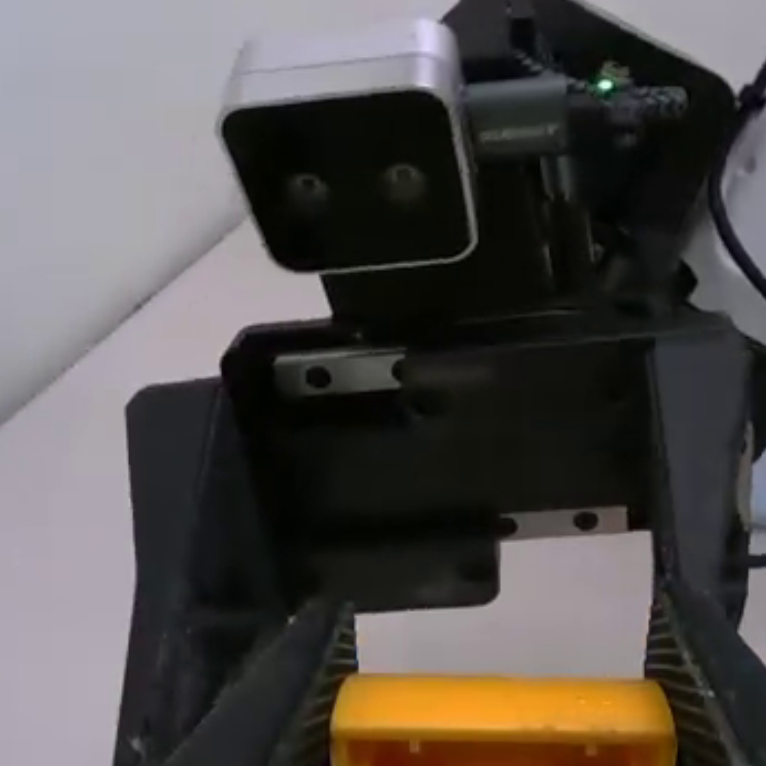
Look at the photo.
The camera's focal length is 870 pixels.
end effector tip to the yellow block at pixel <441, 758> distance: 16 millimetres
